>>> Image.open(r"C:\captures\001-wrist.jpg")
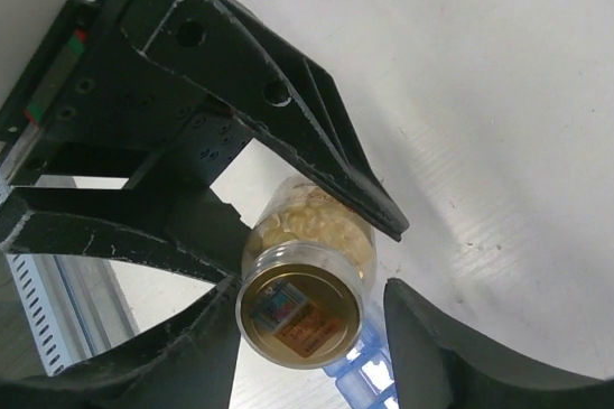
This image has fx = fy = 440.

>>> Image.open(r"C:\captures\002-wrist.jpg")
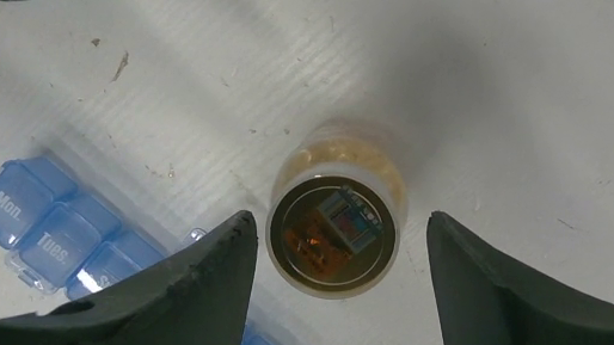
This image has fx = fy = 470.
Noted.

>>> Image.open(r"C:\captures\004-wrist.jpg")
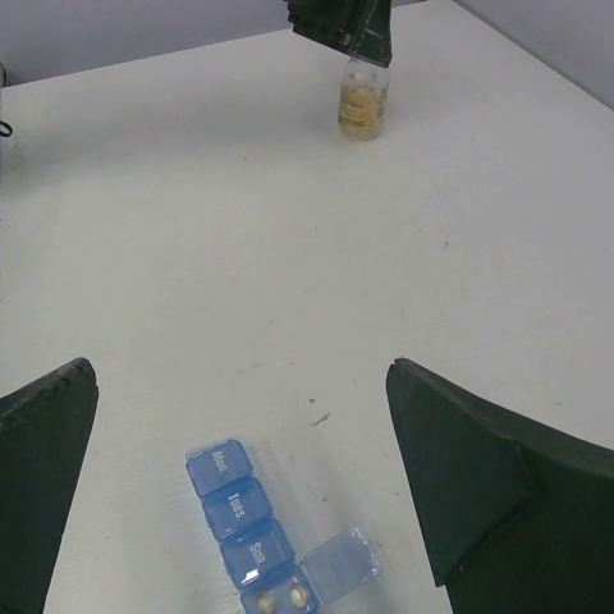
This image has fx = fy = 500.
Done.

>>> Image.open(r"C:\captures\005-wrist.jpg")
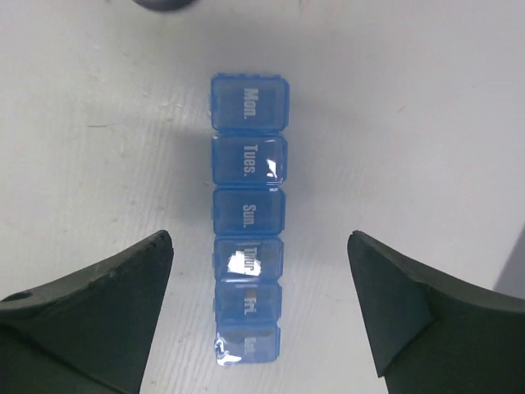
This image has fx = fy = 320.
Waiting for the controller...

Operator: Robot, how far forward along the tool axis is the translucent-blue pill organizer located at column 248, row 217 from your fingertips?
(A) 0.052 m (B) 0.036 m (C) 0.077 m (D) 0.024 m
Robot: D
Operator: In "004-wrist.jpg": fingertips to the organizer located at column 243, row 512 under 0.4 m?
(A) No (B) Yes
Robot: B
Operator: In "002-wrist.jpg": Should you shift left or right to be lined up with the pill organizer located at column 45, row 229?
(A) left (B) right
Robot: A
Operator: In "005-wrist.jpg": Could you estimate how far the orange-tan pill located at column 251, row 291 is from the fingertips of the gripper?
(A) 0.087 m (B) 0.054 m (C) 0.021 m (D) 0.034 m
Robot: B
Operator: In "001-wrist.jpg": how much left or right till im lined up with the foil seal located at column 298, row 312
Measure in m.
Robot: Left by 0.005 m
